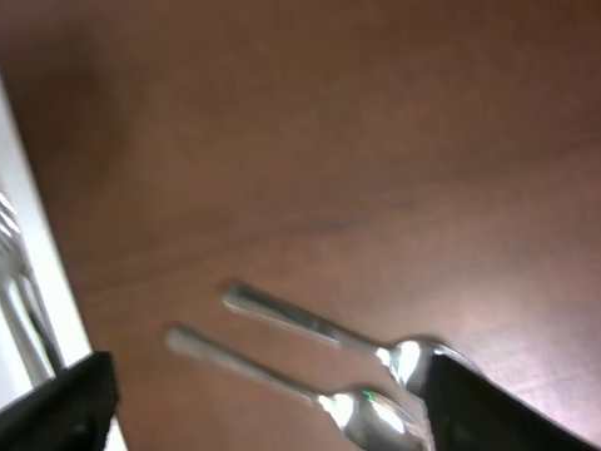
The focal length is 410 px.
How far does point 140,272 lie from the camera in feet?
0.923

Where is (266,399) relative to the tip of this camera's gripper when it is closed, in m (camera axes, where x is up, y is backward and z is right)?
(-0.089, -0.193, -0.016)

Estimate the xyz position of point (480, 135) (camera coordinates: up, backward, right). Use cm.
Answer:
(6.3, -29.6, 12.5)

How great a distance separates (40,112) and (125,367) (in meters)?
0.194

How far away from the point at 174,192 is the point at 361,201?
132 mm

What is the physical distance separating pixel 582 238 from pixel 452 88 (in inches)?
5.50

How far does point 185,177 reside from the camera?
28.3 centimetres

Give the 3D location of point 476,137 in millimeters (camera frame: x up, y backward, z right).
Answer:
(62, -296, 123)

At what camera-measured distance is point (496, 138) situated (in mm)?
297

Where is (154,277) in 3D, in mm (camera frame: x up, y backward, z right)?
(-37, -282, -104)

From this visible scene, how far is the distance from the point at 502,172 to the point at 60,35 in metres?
0.330

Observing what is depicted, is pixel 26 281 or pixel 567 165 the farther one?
pixel 567 165

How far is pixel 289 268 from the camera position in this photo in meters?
0.288

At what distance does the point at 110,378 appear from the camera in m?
0.091

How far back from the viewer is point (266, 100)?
28.6cm

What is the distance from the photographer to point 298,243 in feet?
0.945

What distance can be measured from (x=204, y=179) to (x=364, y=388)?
0.612ft

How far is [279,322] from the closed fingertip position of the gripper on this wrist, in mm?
196

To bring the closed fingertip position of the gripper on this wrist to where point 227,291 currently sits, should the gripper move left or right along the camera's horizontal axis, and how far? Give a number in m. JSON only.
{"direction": "left", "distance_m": 0.044}

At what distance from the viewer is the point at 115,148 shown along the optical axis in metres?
0.279

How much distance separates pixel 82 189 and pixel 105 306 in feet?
0.280

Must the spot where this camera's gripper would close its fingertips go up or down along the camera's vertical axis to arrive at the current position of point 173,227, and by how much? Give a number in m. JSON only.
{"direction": "up", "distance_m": 0.033}

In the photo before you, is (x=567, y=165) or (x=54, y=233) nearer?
(x=54, y=233)

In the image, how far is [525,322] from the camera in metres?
0.299
